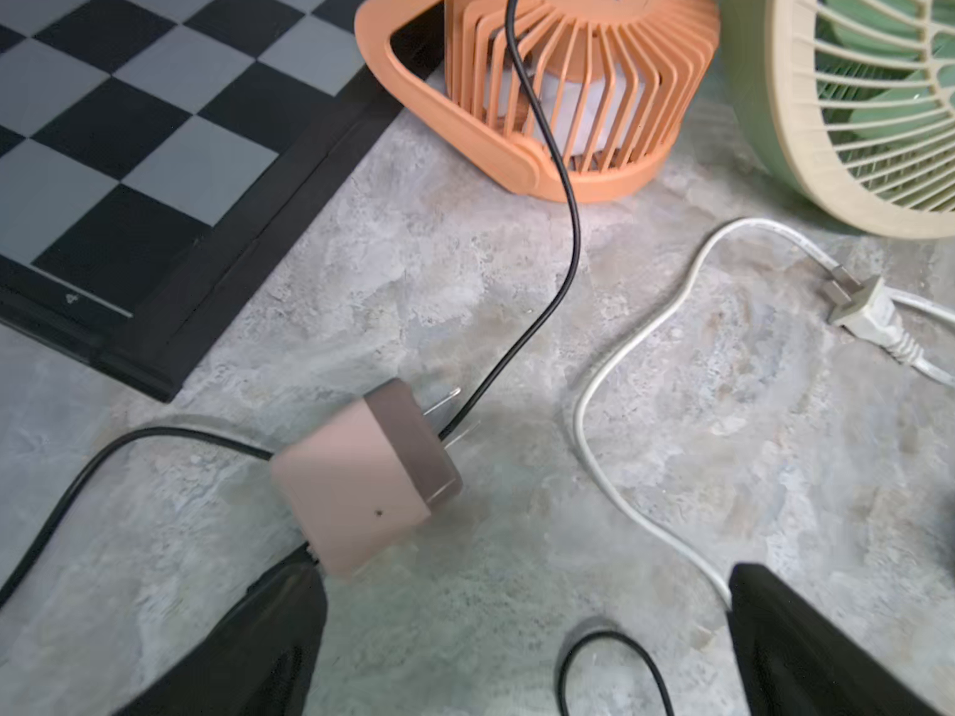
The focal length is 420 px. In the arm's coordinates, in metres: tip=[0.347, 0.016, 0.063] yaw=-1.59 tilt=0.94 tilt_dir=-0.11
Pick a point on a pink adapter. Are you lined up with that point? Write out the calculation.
Pink adapter: pixel (366, 478)
Going straight down, the gripper lands at: (506, 579)
Error right in the picture ≈ -0.043 m
Error up in the picture ≈ 0.025 m
Picture right, in the arm's axes = (cos(yaw), sin(yaw)) = (cos(-1.59), sin(-1.59)) = (-0.019, -1.000)
Picture up, in the arm's axes = (-sin(yaw), cos(yaw)) = (1.000, -0.019)
Move = error right * picture right + error up * picture up = -0.043 * (-0.019, -1.000) + 0.025 * (1.000, -0.019) = (0.026, 0.043) m
Goal = tip + move = (0.347, 0.016) + (0.026, 0.043) = (0.373, 0.059) m
Length of the move = sqrt(0.026^2 + 0.043^2) = 0.050 m
Lined up (within 0.02 m)? 0.050 >= 0.02, so no
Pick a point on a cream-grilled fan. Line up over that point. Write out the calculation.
Cream-grilled fan: pixel (941, 92)
Going straight down, the gripper lands at: (506, 579)
Error right in the picture ≈ 0.163 m
Error up in the picture ≈ 0.158 m
Picture right, in the arm's axes = (cos(yaw), sin(yaw)) = (cos(-1.59), sin(-1.59)) = (-0.019, -1.000)
Picture up, in the arm's axes = (-sin(yaw), cos(yaw)) = (1.000, -0.019)
Move = error right * picture right + error up * picture up = 0.163 * (-0.019, -1.000) + 0.158 * (1.000, -0.019) = (0.155, -0.166) m
Goal = tip + move = (0.347, 0.016) + (0.155, -0.166) = (0.502, -0.150) m
Length of the move = sqrt(0.155^2 + (-0.166)^2) = 0.227 m
Lined up to begin with (within 0.02 m)? 0.227 >= 0.02, so no
